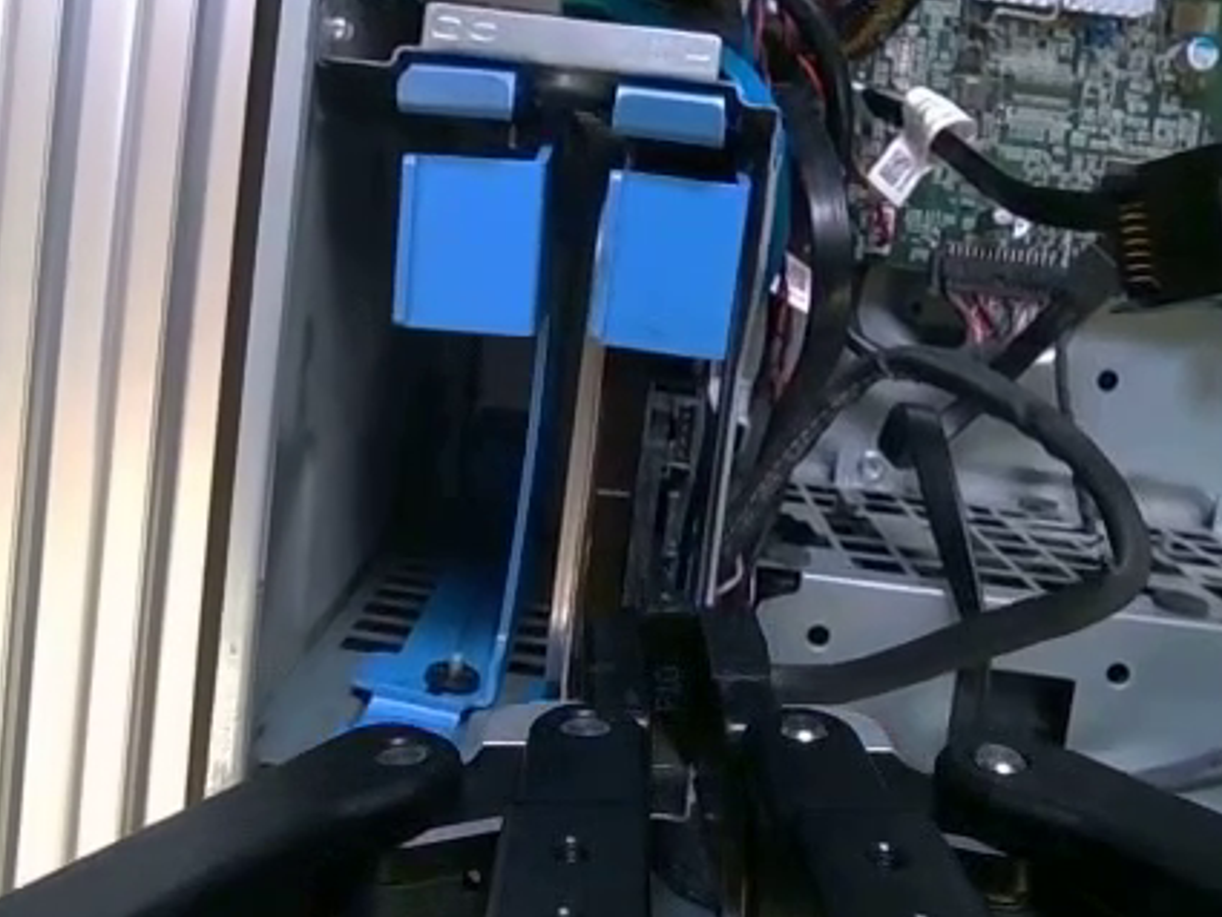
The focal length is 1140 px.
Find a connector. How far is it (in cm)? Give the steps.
Location: (1197, 234)
Edge pixels: (1188, 150), (1209, 298)
Size in the image = √((1209 - 1188)² + (298 - 150)²) = 149 px
True size ≈ 1.4 cm
Distance from the camera = focal length · true size / size in the image = 1140 · 1.4 / 149 = 10.7 cm
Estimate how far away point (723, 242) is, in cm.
16.7
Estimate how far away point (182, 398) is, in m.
0.331
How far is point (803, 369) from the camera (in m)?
0.208
